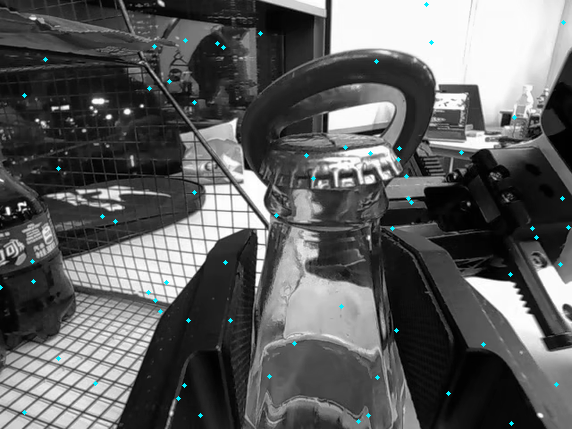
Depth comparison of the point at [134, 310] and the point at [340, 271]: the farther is the point at [134, 310].
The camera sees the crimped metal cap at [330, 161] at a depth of 0.070 meters.
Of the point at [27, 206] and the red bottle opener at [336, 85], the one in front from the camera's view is the red bottle opener at [336, 85].
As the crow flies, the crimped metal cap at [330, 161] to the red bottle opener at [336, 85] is 0.017 meters.
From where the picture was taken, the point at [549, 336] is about 0.119 meters away.
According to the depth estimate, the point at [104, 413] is 0.203 meters from the camera.
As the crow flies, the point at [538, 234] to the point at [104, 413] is 0.243 meters.
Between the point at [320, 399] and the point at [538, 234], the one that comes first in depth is the point at [320, 399].
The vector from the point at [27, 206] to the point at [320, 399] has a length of 0.255 meters.
